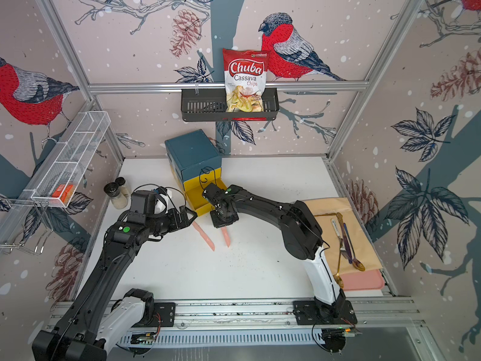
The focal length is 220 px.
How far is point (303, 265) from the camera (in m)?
0.606
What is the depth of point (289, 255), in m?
0.590
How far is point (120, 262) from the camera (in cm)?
47.4
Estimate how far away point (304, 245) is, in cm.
54.8
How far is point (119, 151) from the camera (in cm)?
122.0
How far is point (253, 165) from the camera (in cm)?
123.0
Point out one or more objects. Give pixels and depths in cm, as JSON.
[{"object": "black cap shaker bottle", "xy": [112, 189], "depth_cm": 94.9}]
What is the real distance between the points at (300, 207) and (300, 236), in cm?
7.0
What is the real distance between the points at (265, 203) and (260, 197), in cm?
3.6
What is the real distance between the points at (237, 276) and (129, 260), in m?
0.476
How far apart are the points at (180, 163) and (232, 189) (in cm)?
28.8
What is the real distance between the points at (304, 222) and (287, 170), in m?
0.614
